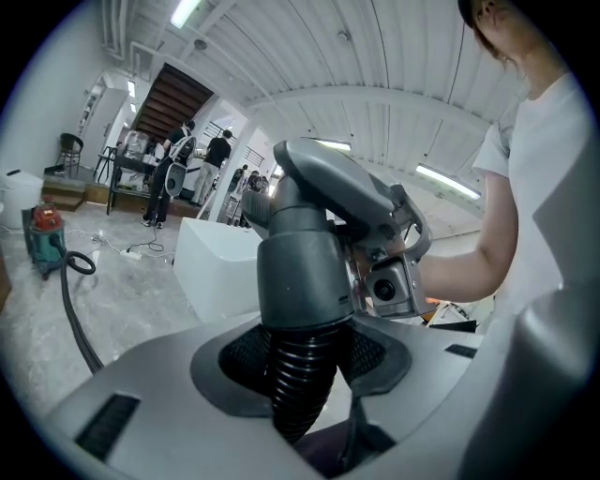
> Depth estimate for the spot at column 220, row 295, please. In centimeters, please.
87.7 centimeters
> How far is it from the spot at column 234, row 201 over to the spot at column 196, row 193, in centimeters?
100.3 centimeters
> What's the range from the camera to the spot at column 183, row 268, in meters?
1.033 meters
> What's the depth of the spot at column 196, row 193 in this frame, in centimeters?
262.6 centimeters
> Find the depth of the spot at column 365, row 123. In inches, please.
72.5 inches
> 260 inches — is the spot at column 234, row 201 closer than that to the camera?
Yes
